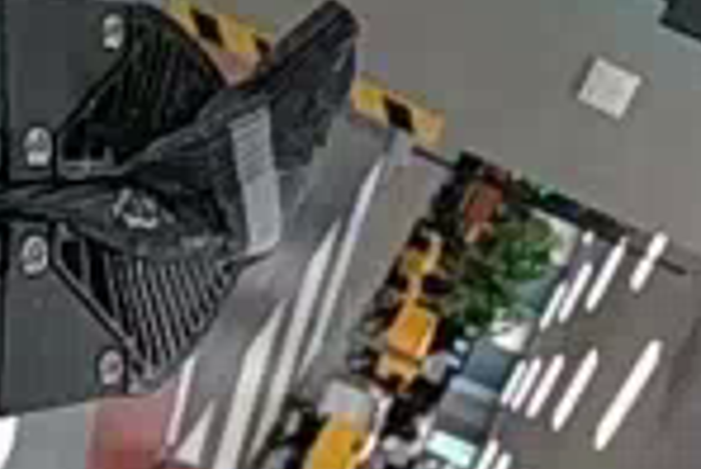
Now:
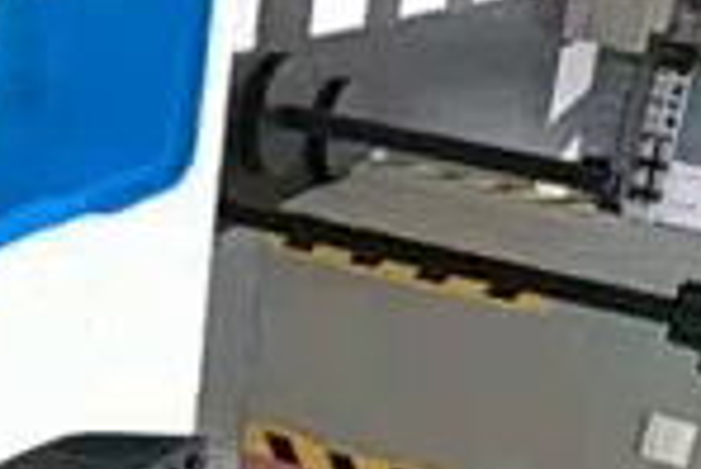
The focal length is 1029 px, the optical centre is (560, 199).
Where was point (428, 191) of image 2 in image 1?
out of view
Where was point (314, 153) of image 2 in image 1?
out of view
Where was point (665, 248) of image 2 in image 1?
out of view
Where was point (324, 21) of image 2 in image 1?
out of view
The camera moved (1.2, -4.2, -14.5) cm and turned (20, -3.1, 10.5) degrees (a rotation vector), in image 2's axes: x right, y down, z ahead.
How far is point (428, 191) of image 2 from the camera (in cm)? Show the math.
Same point in image 1: out of view, so can't triangulate
Depth ≈ 323.9 cm
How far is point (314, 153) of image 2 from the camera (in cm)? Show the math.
Same point in image 1: out of view, so can't triangulate
Depth ≈ 303.5 cm
